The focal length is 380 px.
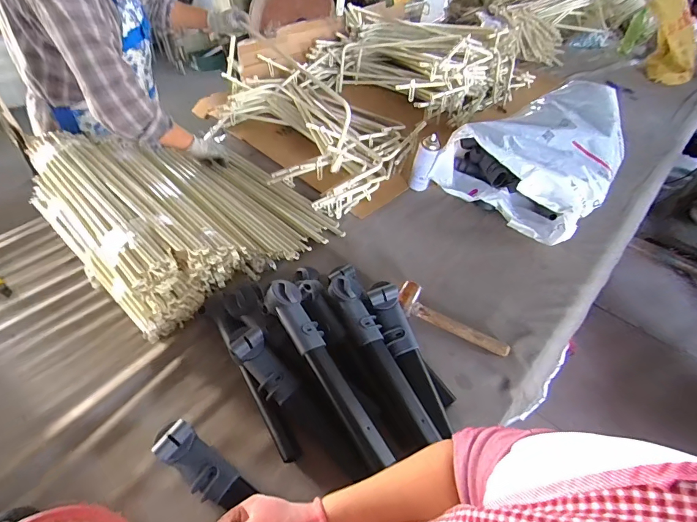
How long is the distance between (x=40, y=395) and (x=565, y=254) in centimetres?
126.1

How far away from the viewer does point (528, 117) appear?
1.26 metres

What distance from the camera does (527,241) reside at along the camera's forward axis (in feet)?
3.42

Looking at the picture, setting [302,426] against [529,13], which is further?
[529,13]

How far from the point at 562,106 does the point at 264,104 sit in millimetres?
1067

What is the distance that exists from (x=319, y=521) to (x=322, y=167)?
3.057ft

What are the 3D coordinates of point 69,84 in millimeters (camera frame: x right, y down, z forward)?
(-747, -473, 1019)

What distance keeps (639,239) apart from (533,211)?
1540 mm

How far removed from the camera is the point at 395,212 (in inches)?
43.09

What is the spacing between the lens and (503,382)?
31.18 inches

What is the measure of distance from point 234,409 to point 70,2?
0.92 meters

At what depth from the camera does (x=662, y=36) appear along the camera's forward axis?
1871 millimetres

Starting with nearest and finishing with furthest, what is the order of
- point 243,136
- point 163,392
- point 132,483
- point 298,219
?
point 132,483
point 163,392
point 298,219
point 243,136

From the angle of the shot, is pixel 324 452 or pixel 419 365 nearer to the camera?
pixel 324 452

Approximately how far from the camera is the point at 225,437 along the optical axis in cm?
72.8

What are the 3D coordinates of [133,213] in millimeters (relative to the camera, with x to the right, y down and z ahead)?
(-481, -108, 858)

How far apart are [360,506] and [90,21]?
1.06m

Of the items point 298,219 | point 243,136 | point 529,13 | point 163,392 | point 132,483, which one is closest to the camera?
point 132,483

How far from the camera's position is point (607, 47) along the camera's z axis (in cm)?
205.3

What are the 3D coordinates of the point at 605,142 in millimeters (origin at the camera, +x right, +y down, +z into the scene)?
(773, -356, 1130)

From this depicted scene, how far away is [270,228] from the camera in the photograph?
3.414 ft

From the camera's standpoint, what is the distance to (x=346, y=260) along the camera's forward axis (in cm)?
97.3

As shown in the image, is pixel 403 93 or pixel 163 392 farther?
pixel 403 93
